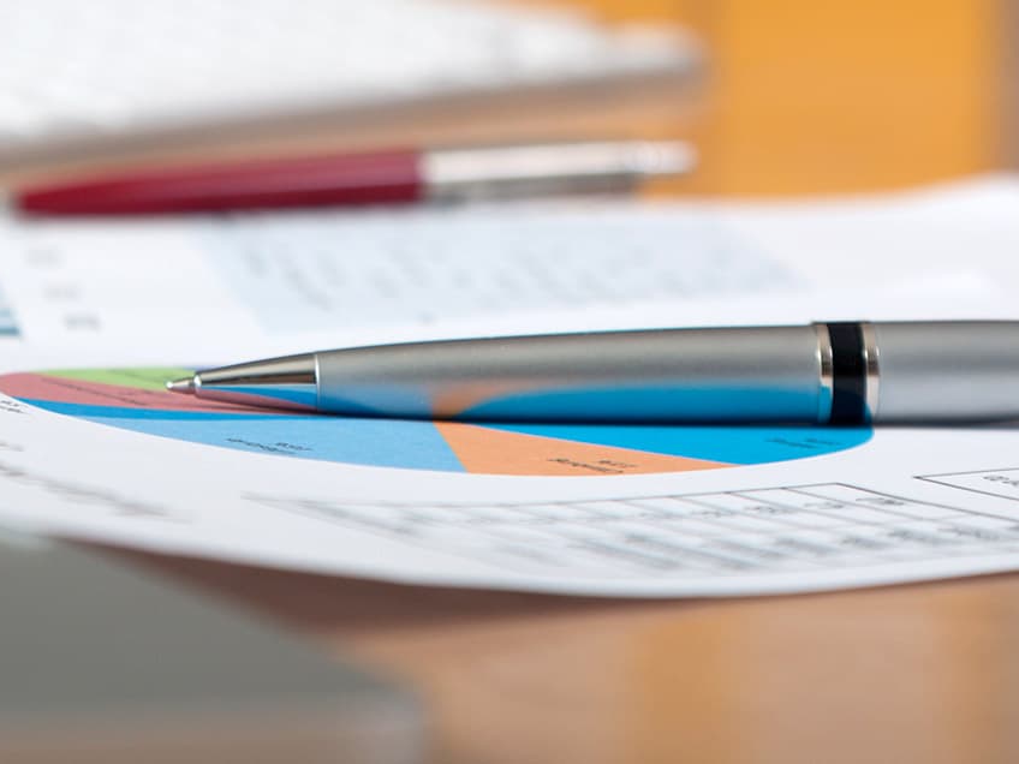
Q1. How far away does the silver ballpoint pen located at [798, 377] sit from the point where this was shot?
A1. 47.3 cm.

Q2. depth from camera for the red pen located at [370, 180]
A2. 72.1 cm.

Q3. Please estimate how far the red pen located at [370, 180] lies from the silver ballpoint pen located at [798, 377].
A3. 25.2 cm.

